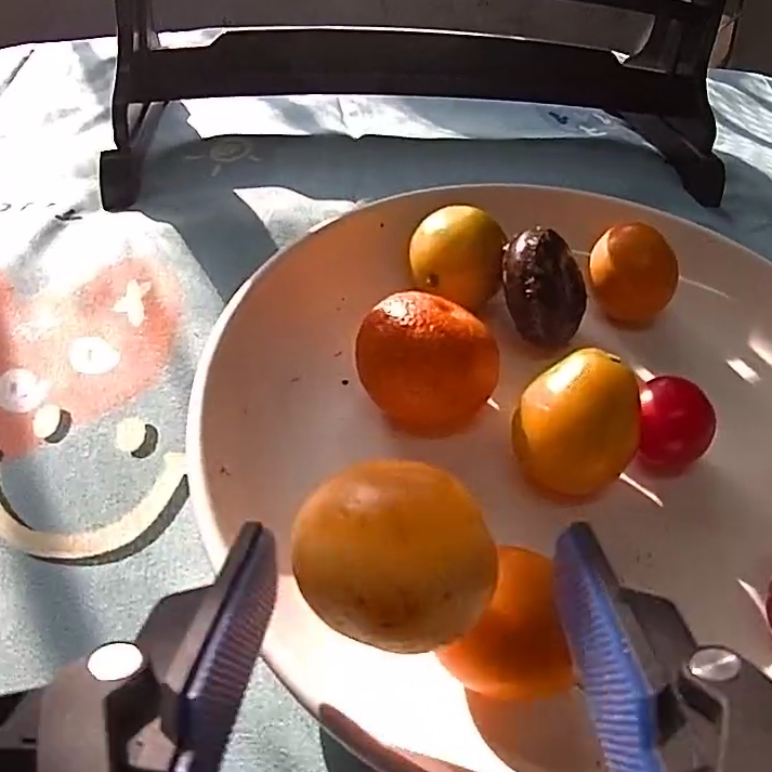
Input: Compared with the black-framed round painted screen at pixel 413,37, does the dark passion fruit at pixel 544,298 need the focus ring turned more toward minimum focus?
Output: yes
Input: Which has fewer pixel columns between it and the image's left edge: the yellow-orange fruit at pixel 394,557 or the dark passion fruit at pixel 544,298?
Output: the yellow-orange fruit
Input: If this photo were rotated 180 degrees, would the dark passion fruit at pixel 544,298 end up left of centre?
Output: yes
Input: With a depth crop keeping only points closer than some threshold, which of the yellow-orange fruit at pixel 394,557 or the black-framed round painted screen at pixel 413,37 could be kept while the other is removed?
Output: the yellow-orange fruit
Input: Scanning the photo from top to bottom, which of the yellow-orange fruit at pixel 394,557 or the black-framed round painted screen at pixel 413,37 would you reach last?
Output: the yellow-orange fruit
